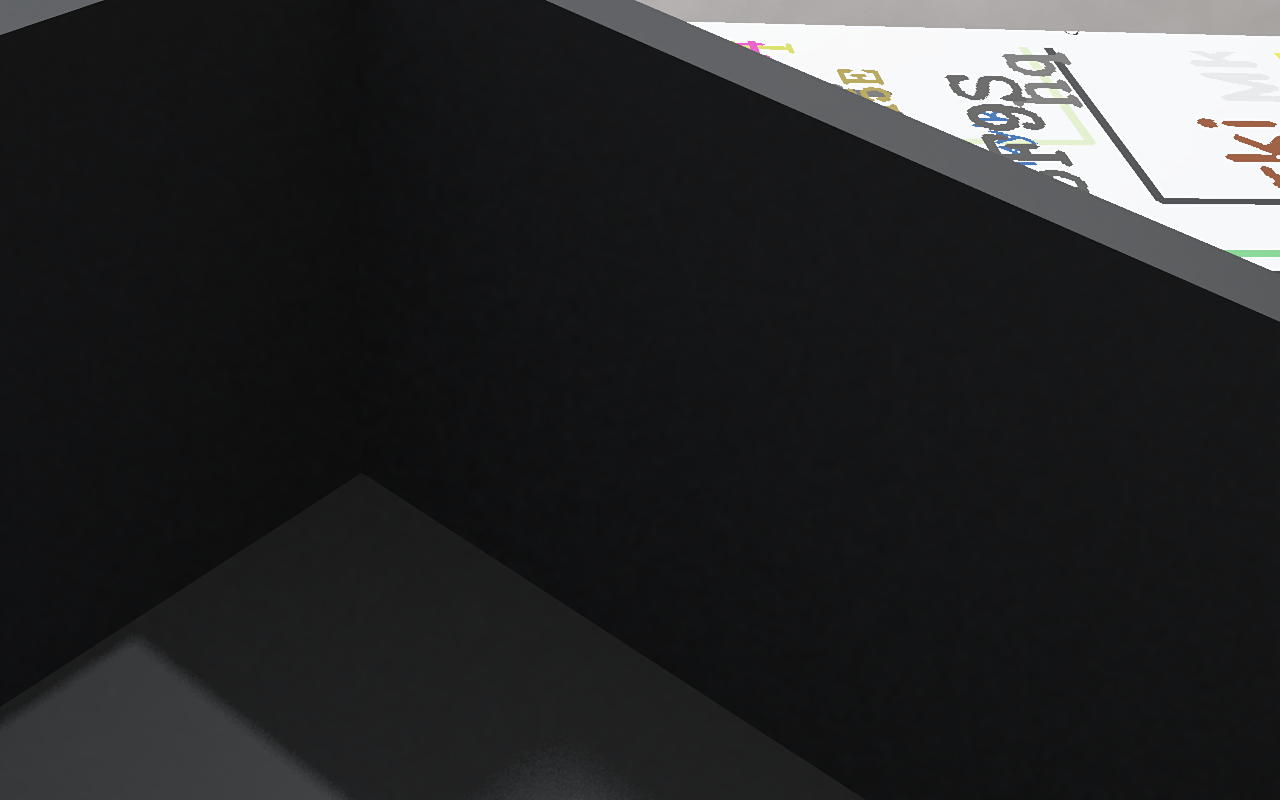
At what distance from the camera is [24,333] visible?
0.241 m

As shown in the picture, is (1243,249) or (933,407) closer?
(933,407)

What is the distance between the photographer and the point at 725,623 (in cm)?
27.8

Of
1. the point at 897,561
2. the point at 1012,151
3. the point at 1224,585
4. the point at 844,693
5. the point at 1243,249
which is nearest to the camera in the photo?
the point at 1224,585

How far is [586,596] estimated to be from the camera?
0.983ft

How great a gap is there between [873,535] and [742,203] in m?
0.055

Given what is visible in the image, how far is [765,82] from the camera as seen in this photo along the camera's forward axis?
22.5 centimetres

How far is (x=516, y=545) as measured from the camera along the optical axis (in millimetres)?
306

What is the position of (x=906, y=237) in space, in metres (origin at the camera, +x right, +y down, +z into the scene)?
(0.036, -0.022, 0.218)

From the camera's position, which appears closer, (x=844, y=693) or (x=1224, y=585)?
(x=1224, y=585)

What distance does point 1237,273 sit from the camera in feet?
0.647

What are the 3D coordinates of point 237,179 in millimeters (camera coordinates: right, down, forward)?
(-65, -36, 262)

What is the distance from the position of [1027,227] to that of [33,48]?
5.31 inches

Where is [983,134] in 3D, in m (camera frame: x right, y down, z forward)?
(0.101, -0.078, 0.476)

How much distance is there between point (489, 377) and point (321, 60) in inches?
2.44

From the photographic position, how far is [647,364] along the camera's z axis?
261 mm

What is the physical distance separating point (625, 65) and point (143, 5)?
0.069 metres

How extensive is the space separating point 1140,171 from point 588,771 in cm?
27.8

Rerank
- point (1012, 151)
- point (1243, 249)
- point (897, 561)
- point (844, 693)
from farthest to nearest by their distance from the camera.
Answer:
point (1012, 151), point (1243, 249), point (844, 693), point (897, 561)

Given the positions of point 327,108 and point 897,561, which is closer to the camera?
point 897,561

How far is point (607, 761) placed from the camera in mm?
277

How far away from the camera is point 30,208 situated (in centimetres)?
23.2
